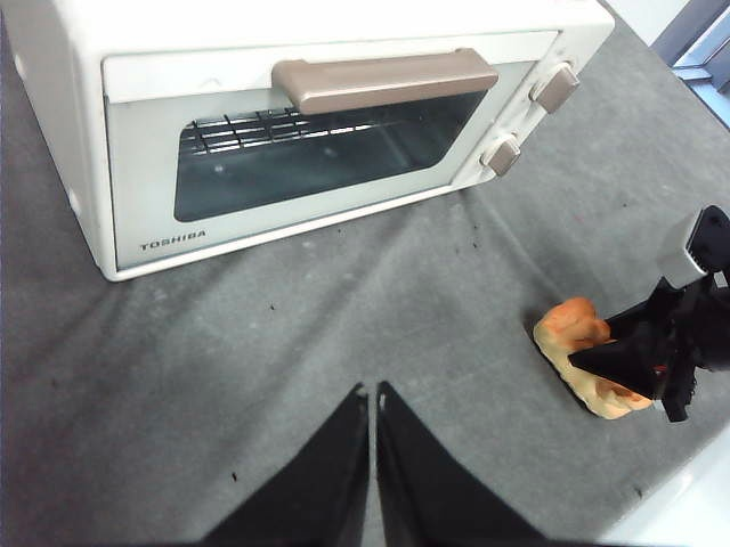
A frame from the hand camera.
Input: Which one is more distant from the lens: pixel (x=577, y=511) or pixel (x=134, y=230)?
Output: Pixel (x=577, y=511)
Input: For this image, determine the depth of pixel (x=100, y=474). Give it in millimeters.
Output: Approximately 297 mm
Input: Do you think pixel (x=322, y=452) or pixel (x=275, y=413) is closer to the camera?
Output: Pixel (x=322, y=452)
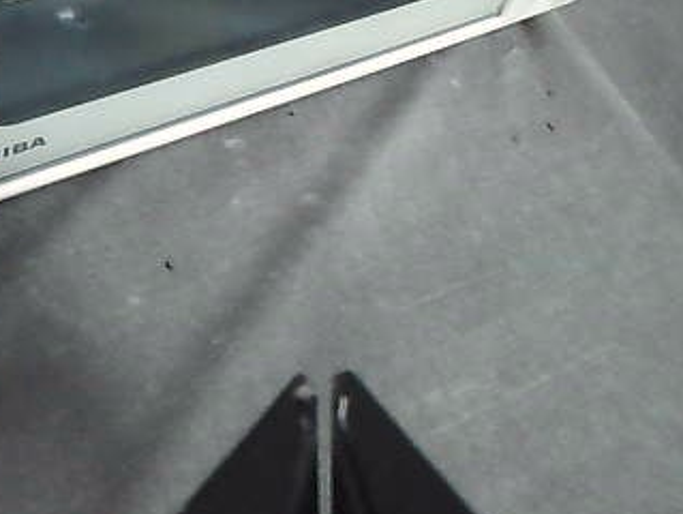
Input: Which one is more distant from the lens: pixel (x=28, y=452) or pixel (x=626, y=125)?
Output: Pixel (x=626, y=125)
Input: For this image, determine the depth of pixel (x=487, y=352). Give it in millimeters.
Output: Approximately 426 mm
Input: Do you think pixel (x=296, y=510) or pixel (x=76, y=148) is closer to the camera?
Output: Pixel (x=296, y=510)
